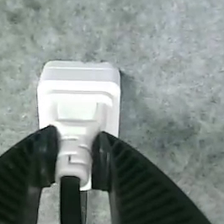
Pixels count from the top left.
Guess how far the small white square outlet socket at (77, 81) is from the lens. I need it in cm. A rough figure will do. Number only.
12
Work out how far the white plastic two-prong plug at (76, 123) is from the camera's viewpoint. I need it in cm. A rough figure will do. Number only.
12
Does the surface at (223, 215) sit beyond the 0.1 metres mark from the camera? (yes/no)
yes
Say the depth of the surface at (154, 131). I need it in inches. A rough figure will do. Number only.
6
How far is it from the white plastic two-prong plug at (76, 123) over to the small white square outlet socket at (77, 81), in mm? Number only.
14
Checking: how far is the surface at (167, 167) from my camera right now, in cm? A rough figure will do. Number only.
16
